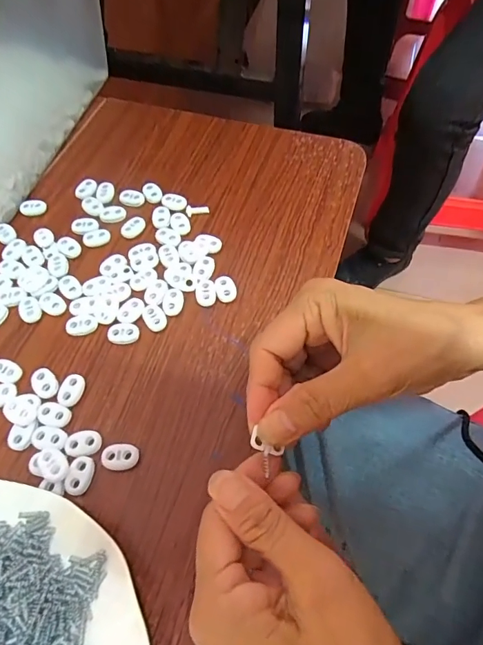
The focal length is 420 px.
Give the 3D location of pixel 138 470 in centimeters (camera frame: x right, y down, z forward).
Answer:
(-6.4, 9.2, 26.3)

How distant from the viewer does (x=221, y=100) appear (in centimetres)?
55.2

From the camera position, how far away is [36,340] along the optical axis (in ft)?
1.02

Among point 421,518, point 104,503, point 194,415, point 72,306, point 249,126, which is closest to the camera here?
point 104,503

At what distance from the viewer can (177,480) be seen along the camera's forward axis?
26.2 centimetres

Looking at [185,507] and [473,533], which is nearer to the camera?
[185,507]

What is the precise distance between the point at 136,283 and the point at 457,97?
524mm

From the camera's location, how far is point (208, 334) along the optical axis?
0.31 meters

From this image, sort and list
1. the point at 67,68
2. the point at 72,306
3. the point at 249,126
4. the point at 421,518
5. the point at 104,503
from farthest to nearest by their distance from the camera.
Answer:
the point at 67,68 > the point at 249,126 > the point at 421,518 > the point at 72,306 > the point at 104,503

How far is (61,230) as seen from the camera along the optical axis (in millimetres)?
364

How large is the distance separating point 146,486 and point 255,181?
0.894ft

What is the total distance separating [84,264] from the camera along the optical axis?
1.133 ft

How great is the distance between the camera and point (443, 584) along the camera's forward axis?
0.33 metres

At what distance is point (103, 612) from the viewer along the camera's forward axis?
212 mm

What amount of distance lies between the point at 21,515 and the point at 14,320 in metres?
0.15

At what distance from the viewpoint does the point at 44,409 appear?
0.28m

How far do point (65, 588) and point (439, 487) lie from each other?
0.30 meters

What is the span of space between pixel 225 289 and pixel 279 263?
0.170 ft

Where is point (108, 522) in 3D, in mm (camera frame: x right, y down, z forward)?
(-78, 117, 247)

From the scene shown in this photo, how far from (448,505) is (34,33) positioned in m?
0.61

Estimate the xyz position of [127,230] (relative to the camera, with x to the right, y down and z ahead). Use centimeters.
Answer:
(-9.7, -7.7, 35.8)

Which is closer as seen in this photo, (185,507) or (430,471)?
(185,507)

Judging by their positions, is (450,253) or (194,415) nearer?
(194,415)
